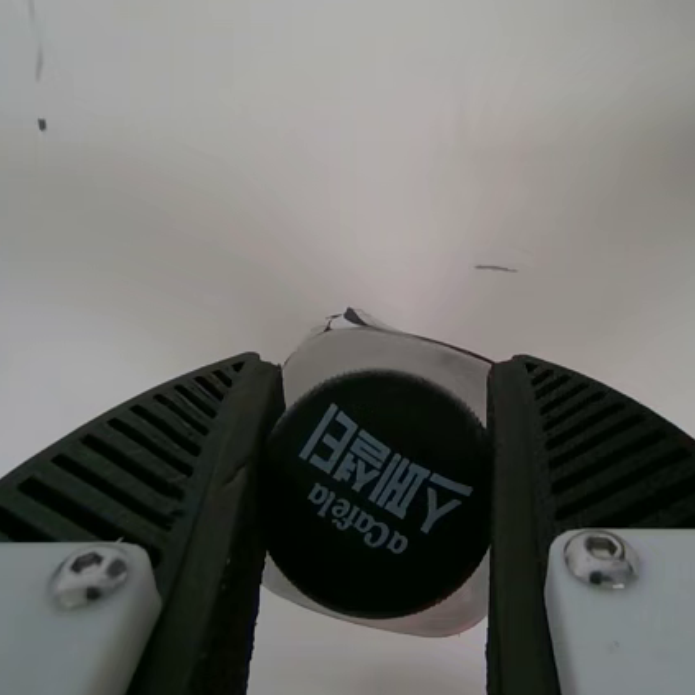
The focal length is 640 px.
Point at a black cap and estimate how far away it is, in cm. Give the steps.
Location: (375, 480)
Opposite edges: (375, 372), (375, 616)
Size in pixels = 616 - 372 = 244 px
True size ~ 3.9 cm
Distance = focal length * true size / size in pixels = 640 * 3.9 / 244 = 10.2 cm
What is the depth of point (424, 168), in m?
0.365
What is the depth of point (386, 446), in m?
0.104
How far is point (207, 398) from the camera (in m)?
0.109
